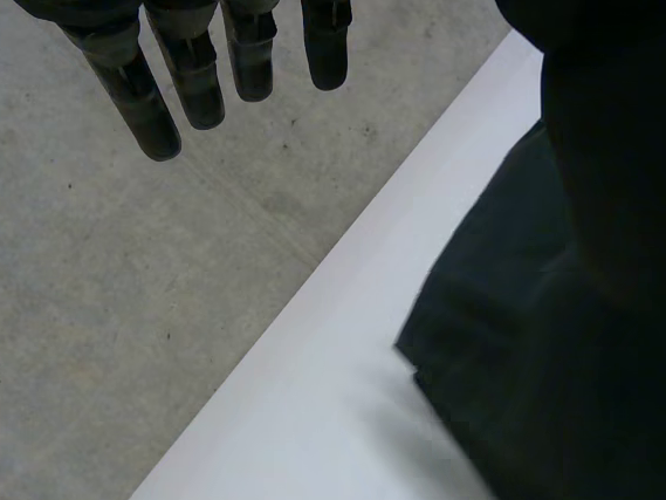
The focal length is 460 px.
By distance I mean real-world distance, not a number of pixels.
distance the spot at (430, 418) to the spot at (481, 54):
717 mm.
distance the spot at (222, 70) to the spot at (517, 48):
435 mm.
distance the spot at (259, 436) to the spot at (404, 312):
180 mm.
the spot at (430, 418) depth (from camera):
259 mm.
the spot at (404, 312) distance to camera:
371 mm.
